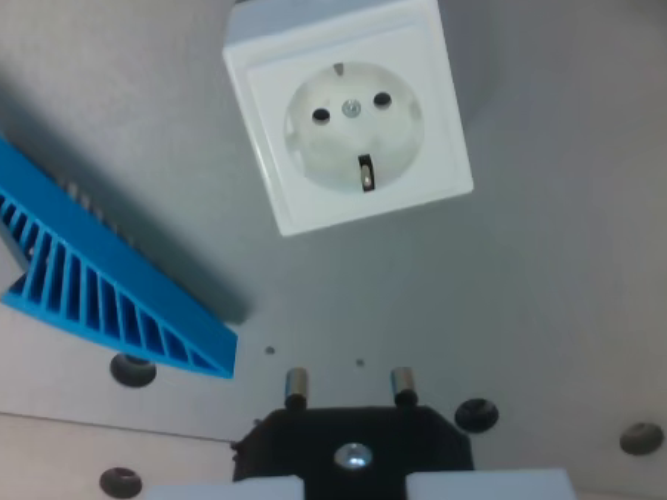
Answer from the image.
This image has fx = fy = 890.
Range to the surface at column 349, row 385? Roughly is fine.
0.36m
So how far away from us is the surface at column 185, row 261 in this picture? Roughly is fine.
0.33m
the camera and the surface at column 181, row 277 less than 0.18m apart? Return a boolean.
False
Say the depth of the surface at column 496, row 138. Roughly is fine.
0.31m
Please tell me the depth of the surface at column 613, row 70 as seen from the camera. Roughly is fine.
0.30m
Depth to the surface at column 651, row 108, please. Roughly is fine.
0.31m
